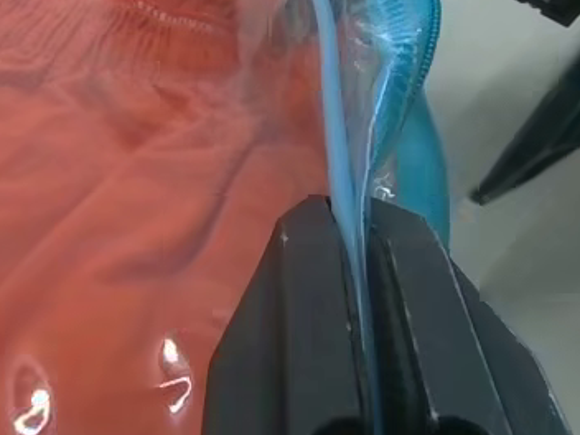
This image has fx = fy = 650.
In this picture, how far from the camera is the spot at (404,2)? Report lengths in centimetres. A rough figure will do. 10 centimetres
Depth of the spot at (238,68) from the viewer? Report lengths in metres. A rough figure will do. 0.14 metres
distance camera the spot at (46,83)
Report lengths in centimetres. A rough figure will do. 14 centimetres
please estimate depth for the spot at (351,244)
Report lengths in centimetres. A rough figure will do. 8 centimetres
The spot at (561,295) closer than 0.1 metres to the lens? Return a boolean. False
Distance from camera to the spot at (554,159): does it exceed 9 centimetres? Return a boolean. True
